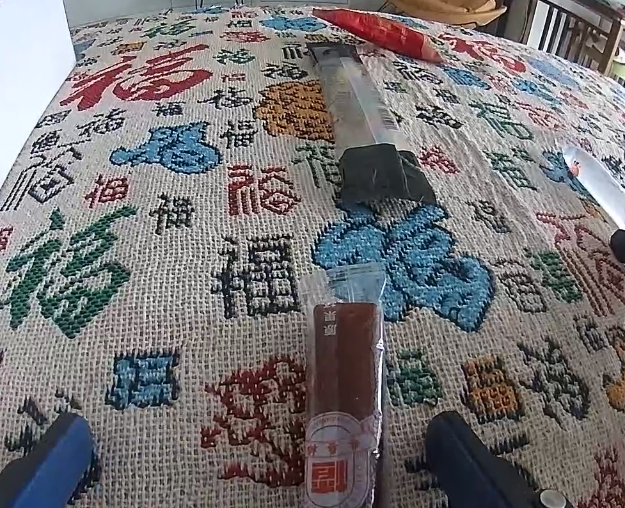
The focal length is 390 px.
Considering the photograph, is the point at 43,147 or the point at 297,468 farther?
the point at 43,147

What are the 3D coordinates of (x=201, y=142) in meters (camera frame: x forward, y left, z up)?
(0.203, 0.058, 0.062)

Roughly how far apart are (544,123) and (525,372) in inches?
10.35

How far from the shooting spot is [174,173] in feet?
0.595

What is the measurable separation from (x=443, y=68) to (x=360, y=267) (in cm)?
27.8

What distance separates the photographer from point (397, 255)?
0.157m

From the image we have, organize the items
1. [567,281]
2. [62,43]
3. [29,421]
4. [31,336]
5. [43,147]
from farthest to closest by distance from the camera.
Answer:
[62,43], [43,147], [567,281], [31,336], [29,421]

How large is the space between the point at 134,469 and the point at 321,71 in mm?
260

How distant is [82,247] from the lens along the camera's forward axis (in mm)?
145

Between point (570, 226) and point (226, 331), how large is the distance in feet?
0.636

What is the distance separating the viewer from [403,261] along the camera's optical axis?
0.155m

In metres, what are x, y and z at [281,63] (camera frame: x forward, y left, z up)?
(0.295, 0.021, 0.156)

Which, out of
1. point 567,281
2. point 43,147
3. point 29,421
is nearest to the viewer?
point 29,421

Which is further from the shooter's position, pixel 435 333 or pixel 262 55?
pixel 262 55

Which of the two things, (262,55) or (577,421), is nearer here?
(577,421)

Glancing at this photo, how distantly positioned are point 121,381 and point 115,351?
11mm

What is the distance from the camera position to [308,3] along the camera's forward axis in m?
2.238

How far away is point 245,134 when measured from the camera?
0.211 metres

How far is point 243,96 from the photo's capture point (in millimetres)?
243

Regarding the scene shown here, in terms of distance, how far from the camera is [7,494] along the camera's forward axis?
50mm

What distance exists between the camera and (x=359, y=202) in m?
0.176

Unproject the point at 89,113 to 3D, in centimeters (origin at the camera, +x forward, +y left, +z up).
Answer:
(22.6, 14.6, 10.1)

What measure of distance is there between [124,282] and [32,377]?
1.94 inches
